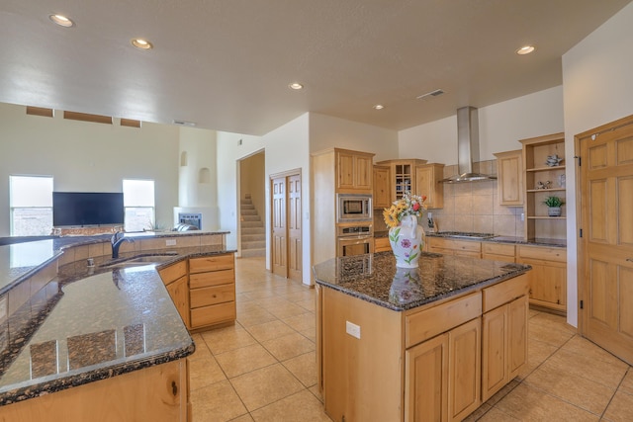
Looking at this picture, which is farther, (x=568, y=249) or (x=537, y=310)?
(x=537, y=310)

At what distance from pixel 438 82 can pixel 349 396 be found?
12.5 feet

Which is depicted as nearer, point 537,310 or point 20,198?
point 537,310

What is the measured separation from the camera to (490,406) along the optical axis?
6.57ft

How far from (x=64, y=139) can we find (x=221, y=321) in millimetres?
9148

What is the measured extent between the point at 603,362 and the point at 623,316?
1.42ft

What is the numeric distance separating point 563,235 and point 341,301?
3.93m

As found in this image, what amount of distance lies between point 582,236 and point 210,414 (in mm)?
3779

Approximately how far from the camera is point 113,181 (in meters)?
9.43

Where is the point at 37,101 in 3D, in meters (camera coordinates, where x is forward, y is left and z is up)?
(4.20, 4.05, 1.59)

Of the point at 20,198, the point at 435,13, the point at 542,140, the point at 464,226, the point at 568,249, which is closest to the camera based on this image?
the point at 435,13

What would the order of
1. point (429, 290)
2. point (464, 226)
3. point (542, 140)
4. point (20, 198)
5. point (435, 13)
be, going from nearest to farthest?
point (429, 290) < point (435, 13) < point (542, 140) < point (464, 226) < point (20, 198)

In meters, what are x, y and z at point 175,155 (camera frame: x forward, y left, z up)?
(10.49, 5.10, 2.00)

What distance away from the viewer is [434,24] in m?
2.61

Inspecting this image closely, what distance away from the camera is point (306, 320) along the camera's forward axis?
141 inches

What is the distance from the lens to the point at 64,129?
8805 millimetres

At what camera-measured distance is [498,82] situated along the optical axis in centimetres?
390

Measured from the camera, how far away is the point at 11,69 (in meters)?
3.28

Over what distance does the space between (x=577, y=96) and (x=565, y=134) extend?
15.9 inches

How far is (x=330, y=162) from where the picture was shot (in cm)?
463

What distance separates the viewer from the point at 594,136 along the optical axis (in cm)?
280

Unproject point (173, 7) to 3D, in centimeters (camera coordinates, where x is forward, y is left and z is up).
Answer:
(233, 115, 164)

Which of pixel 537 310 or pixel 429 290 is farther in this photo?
pixel 537 310
